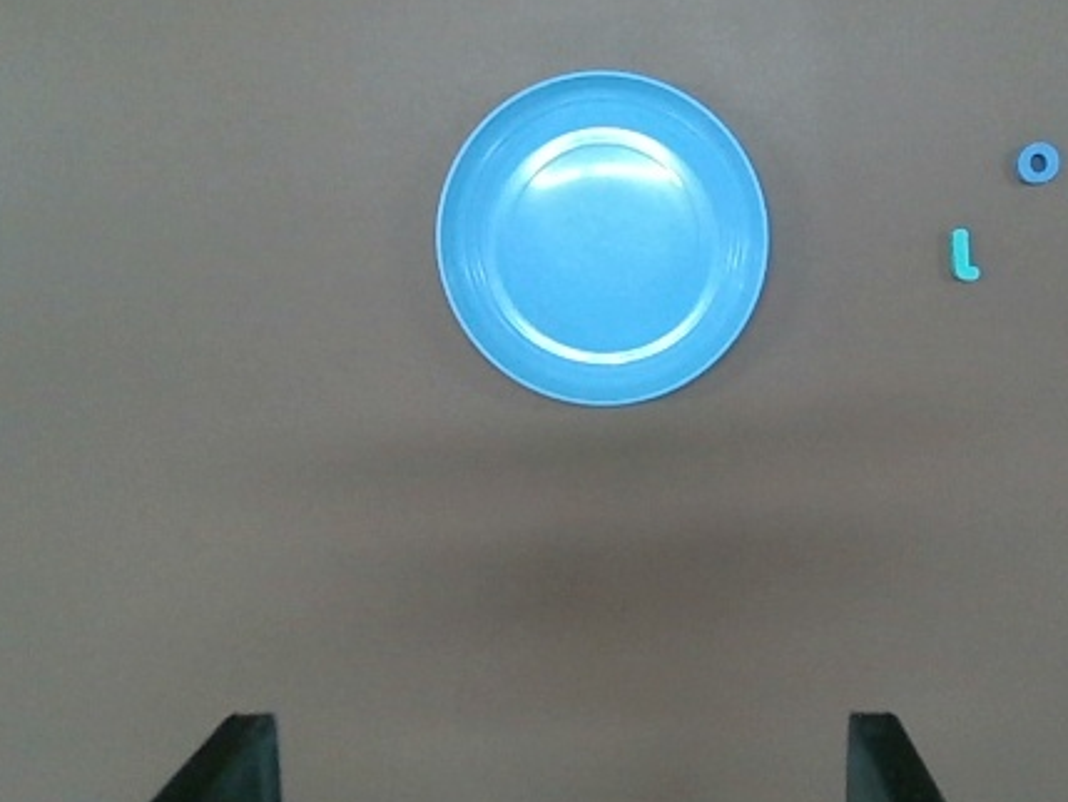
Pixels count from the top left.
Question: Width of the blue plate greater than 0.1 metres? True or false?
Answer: True.

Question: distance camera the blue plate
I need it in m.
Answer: 0.591 metres.

